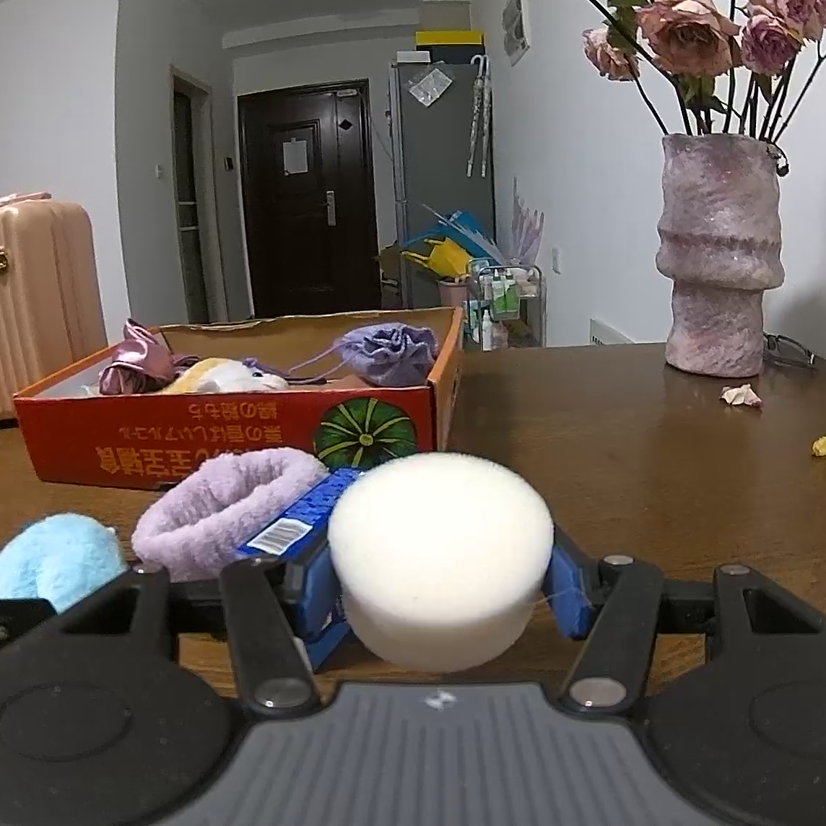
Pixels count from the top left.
Q1. If this photo were printed on thin paper and held up to a light, would the white round sponge look to the left or right of the blue plush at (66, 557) when seen from the back?
A1. left

Q2. After exchanging the positions of the white round sponge and the blue plush, would the camera see the blue plush as the more distant of the two?
A2. no

Q3. Would denying that the blue plush is to the left of the white round sponge be a mistake?
A3. yes

